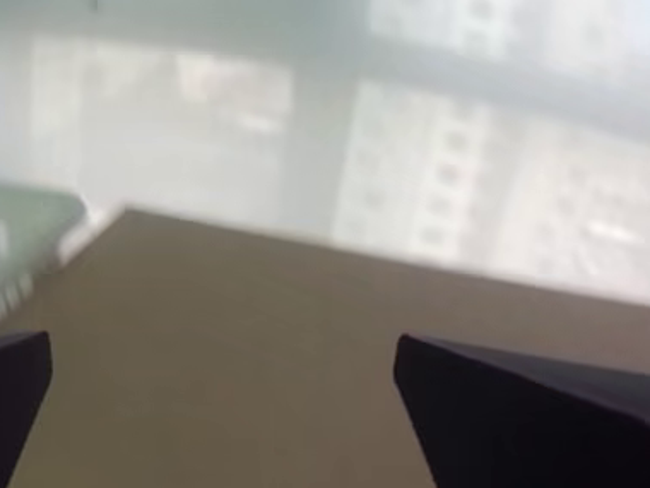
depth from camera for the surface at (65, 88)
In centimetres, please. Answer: 77.0
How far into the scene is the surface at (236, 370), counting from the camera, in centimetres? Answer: 37.2
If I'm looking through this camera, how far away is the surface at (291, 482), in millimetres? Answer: 300
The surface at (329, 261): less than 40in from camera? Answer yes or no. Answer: yes
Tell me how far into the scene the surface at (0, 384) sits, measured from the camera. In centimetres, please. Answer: 7.8
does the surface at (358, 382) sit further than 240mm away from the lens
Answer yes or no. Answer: yes
